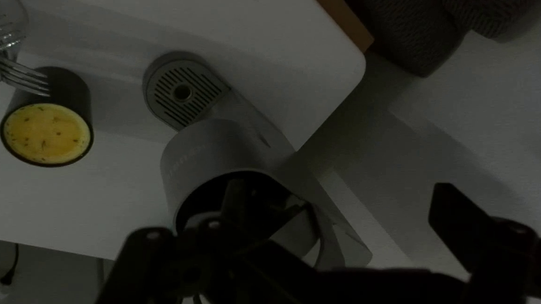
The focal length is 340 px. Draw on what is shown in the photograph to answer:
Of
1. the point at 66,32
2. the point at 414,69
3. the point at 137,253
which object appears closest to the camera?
the point at 137,253

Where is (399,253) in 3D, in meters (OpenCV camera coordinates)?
(0.260, 0.205, 0.684)

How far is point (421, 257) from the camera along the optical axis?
65.1 cm

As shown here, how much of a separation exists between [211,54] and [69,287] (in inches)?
32.34

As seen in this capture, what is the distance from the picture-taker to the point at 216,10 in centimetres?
49.2

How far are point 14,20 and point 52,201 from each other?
312 mm

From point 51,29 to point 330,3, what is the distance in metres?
0.410

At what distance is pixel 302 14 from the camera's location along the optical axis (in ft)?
1.782

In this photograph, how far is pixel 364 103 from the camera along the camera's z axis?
0.920 m

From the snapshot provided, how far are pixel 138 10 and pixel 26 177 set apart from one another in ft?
1.023

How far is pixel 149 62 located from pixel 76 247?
1.296 feet

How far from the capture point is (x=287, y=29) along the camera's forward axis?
21.63 inches

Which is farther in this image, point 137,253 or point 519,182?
point 519,182

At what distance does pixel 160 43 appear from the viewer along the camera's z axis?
0.491 meters

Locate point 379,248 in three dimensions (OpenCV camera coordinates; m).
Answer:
(0.230, 0.204, 0.715)

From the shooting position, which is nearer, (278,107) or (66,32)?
(66,32)

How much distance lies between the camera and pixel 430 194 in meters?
0.702

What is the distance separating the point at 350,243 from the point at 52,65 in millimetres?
442

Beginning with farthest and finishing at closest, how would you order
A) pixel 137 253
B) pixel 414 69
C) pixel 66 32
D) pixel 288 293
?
pixel 414 69 → pixel 66 32 → pixel 137 253 → pixel 288 293

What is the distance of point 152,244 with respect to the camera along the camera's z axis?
0.103 meters

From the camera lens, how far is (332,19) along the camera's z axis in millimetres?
569

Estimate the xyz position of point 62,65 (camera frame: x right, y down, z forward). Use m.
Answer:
(-0.275, -0.115, 0.461)

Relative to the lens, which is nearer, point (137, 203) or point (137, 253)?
point (137, 253)
